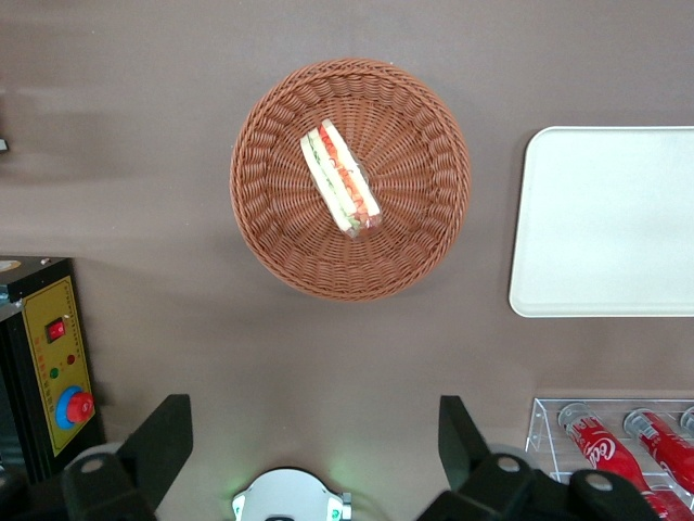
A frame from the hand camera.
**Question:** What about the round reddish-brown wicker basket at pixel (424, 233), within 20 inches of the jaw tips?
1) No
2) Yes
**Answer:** 2

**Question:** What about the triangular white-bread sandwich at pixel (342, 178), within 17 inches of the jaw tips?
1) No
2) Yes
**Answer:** 2

